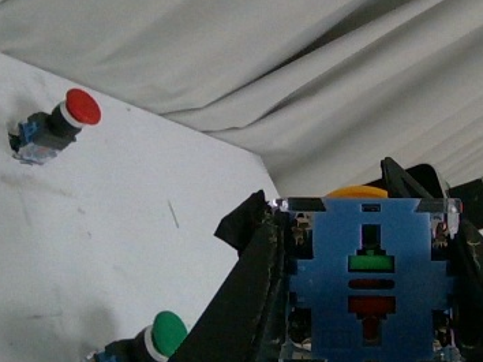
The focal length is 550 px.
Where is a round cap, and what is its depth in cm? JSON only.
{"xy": [82, 107], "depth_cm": 48.0}
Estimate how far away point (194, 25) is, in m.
0.623
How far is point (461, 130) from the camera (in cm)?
108.0
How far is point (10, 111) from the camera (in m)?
0.508
